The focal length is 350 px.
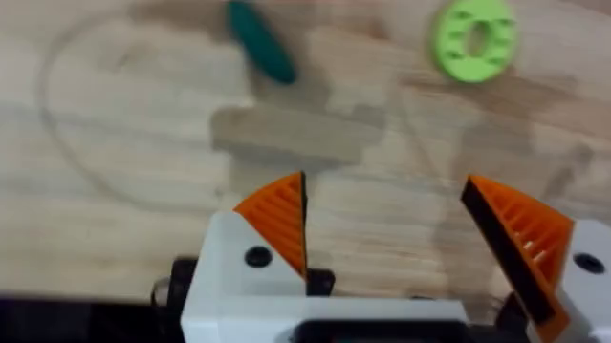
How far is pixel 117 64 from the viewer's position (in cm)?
32.8

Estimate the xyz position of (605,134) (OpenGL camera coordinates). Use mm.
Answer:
(407, 50, -476)

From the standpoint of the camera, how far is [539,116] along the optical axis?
445 millimetres

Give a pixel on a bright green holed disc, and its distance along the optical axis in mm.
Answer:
(474, 39), 392 mm

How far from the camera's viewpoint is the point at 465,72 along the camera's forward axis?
385 mm

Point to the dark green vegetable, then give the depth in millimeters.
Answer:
[259, 41], 323 millimeters

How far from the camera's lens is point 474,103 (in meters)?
0.42

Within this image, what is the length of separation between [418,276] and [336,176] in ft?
0.66

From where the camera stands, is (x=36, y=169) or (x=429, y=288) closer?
(x=36, y=169)

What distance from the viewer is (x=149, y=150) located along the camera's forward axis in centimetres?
35.7

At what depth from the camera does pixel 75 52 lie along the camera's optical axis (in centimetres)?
31.7

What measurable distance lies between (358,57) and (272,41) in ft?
0.32

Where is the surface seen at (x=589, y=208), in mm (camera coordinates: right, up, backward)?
(415, -55, -512)

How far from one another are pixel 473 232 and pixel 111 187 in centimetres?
45.6

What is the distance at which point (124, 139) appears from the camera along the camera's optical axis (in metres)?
0.35

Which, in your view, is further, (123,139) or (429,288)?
(429,288)

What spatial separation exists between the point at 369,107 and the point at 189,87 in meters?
0.19

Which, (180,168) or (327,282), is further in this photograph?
(327,282)

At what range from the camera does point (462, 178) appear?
449mm
